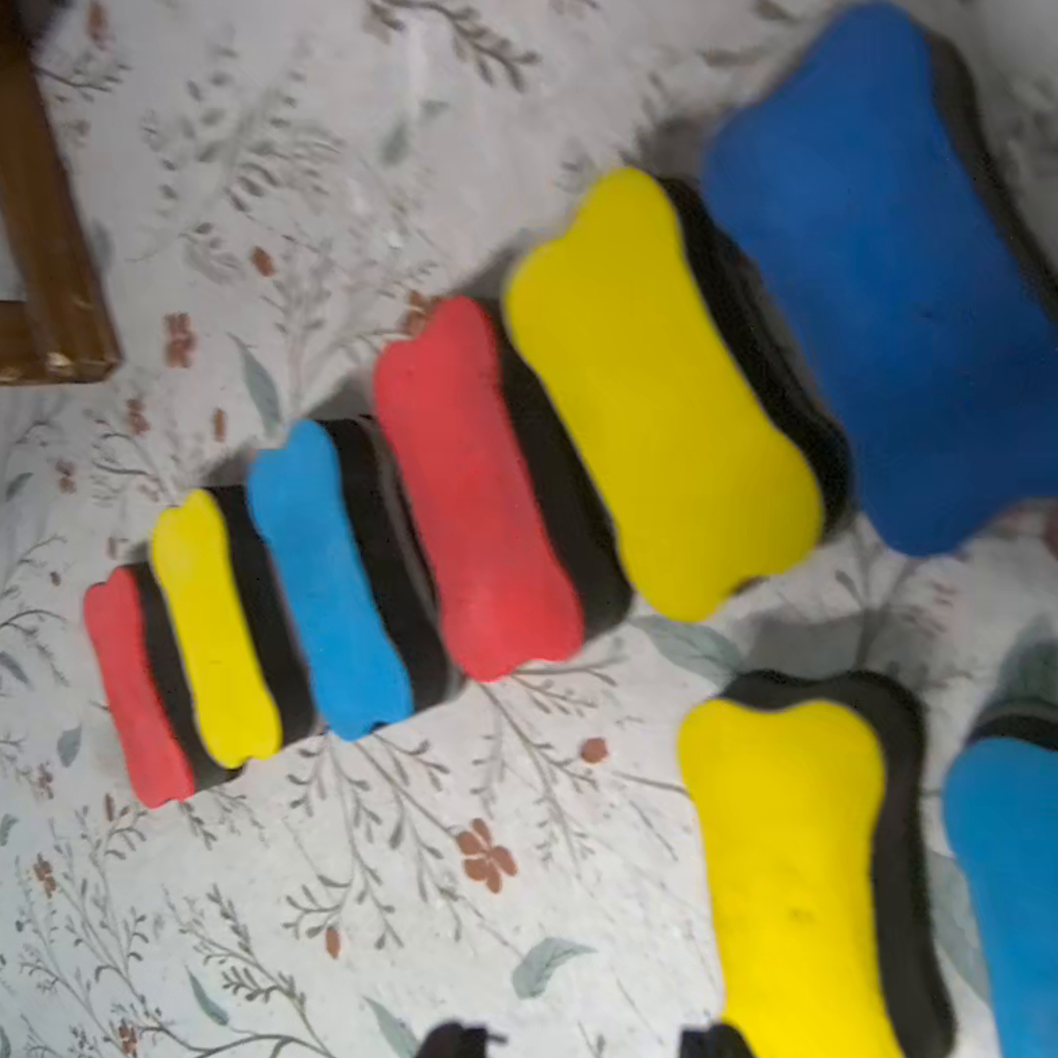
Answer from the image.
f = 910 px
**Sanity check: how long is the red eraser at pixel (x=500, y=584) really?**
6.6 cm

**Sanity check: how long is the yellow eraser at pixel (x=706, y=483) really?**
6.6 cm

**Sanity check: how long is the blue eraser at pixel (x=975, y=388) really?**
6.6 cm

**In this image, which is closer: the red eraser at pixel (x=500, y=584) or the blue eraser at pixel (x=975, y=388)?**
The blue eraser

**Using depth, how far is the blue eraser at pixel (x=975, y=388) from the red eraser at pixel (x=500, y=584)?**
9.6 cm

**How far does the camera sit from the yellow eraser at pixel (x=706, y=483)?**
15.3 cm

